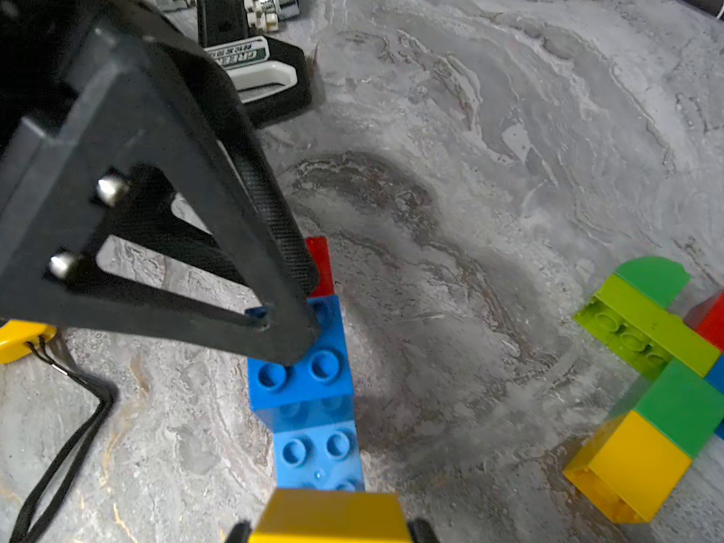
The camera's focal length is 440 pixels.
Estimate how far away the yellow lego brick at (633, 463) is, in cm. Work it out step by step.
True size ~ 4.8 cm
Edge pixels: (596, 506), (661, 433)
Size in pixels = sqrt((661 - 596)**2 + (506 - 433)**2) = 98 px
Depth = focal length * true size / size in pixels = 440 * 4.8 / 98 = 21.6 cm
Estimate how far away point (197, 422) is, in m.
0.265
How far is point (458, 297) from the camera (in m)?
0.287
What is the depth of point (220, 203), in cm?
10.3
